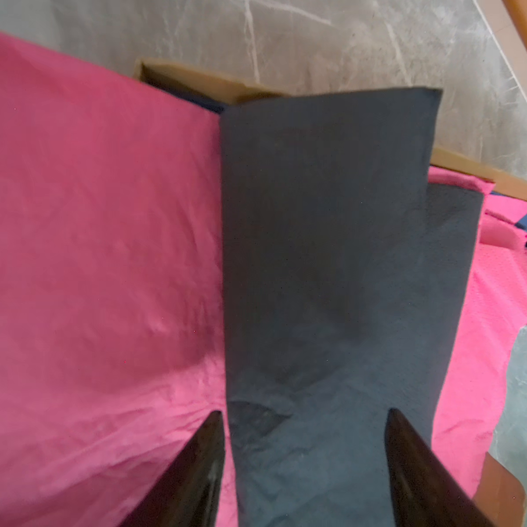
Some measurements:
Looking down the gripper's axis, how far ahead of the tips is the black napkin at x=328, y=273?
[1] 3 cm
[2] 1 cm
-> 1
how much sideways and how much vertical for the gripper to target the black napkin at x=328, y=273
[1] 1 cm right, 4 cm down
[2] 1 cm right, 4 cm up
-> 2
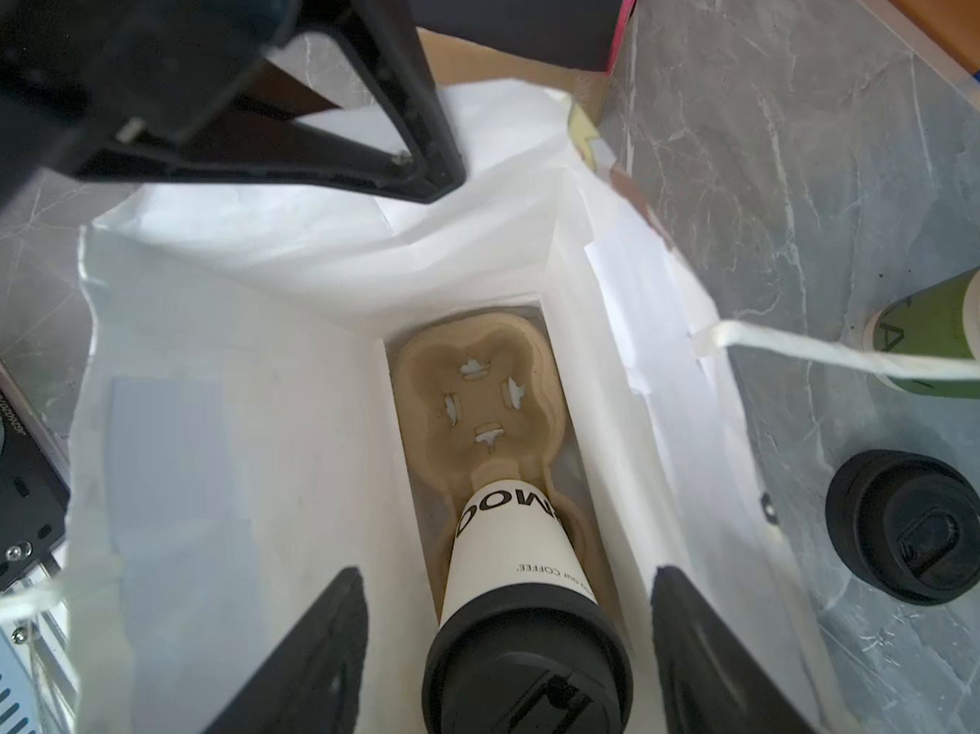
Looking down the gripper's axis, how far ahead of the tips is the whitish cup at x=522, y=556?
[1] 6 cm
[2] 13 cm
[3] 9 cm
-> 3
